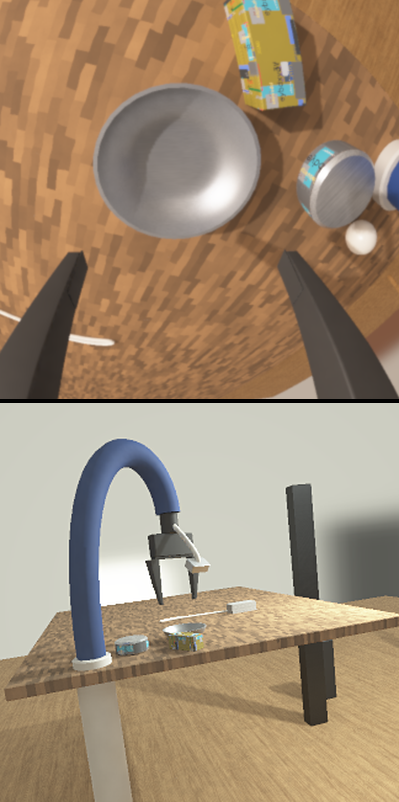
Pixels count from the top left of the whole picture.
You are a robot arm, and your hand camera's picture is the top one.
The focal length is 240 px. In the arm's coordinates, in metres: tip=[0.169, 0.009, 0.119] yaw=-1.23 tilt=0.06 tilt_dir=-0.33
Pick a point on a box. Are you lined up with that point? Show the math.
Box: pixel (266, 48)
Where the gripper would land: (173, 179)
Gap right in the picture ≈ 0.056 m
Gap up in the picture ≈ 0.109 m
Picture right, in the arm's axes = (cos(yaw), sin(yaw)) = (cos(-1.23), sin(-1.23)) = (0.334, -0.942)
Picture up, in the arm's axes = (-sin(yaw), cos(yaw)) = (0.942, 0.334)
Move = gap right × picture right + gap up × picture up = 0.056 × (0.334, -0.942) + 0.109 × (0.942, 0.334) = (0.121, -0.016) m
Target = tip + move = (0.169, 0.009) + (0.121, -0.016) = (0.290, -0.007) m
Length of the move = √(0.121² + (-0.016)²) = 0.122 m
Lined up (within 0.02 m)? 0.122 ≥ 0.02, so no
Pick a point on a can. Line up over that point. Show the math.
Can: pixel (335, 183)
Where the gripper would land: (173, 179)
Gap right in the picture ≈ 0.140 m
Gap up in the picture ≈ 0.014 m
Picture right, in the arm's axes = (cos(yaw), sin(yaw)) = (cos(-1.23), sin(-1.23)) = (0.334, -0.942)
Picture up, in the arm's axes = (-sin(yaw), cos(yaw)) = (0.942, 0.334)
Move = gap right × picture right + gap up × picture up = 0.140 × (0.334, -0.942) + 0.014 × (0.942, 0.334) = (0.060, -0.127) m
Target = tip + move = (0.169, 0.009) + (0.060, -0.127) = (0.229, -0.118) m
Length of the move = √(0.060² + (-0.127)²) = 0.140 m
Lined up before the move (within 0.02 m)? 0.140 ≥ 0.02, so no
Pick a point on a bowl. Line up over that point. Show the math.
Bowl: pixel (177, 160)
Where the gripper would land: (173, 179)
Gap right in the picture ≈ 0.003 m
Gap up in the picture ≈ 0.016 m
Picture right, in the arm's axes = (cos(yaw), sin(yaw)) = (cos(-1.23), sin(-1.23)) = (0.334, -0.942)
Picture up, in the arm's axes = (-sin(yaw), cos(yaw)) = (0.942, 0.334)
Move = gap right × picture right + gap up × picture up = 0.003 × (0.334, -0.942) + 0.016 × (0.942, 0.334) = (0.016, 0.003) m
Target = tip + move = (0.169, 0.009) + (0.016, 0.003) = (0.185, 0.012) m
Length of the move = √(0.016² + 0.003²) = 0.016 m
Lined up before the move (within 0.02 m)? 0.016 < 0.02, so yes
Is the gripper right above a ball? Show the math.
Ball: pixel (360, 237)
Where the gripper would land: (173, 179)
Gap right in the picture ≈ 0.216 m
Gap up in the picture ≈ -0.051 m
Picture right, in the arm's axes = (cos(yaw), sin(yaw)) = (cos(-1.23), sin(-1.23)) = (0.334, -0.942)
Picture up, in the arm's axes = (-sin(yaw), cos(yaw)) = (0.942, 0.334)
Move = gap right × picture right + gap up × picture up = 0.216 × (0.334, -0.942) + (-0.051) × (0.942, 0.334) = (0.024, -0.221) m
Target = tip + move = (0.169, 0.009) + (0.024, -0.221) = (0.193, -0.212) m
Length of the move = √(0.024² + (-0.221)²) = 0.222 m
Lined up (within 0.02 m)? 0.222 ≥ 0.02, so no
